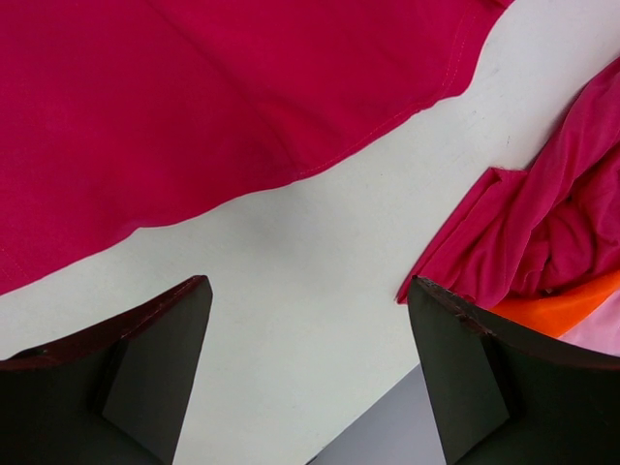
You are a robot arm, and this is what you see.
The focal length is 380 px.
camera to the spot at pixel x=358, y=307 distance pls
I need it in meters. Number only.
0.348

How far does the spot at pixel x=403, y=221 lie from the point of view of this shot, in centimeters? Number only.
31.8

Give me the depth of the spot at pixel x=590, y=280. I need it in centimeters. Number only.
32.8

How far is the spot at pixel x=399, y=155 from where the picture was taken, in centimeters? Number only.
28.4

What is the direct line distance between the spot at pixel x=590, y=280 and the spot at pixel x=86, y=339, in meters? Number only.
0.384

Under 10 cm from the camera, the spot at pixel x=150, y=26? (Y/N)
N.

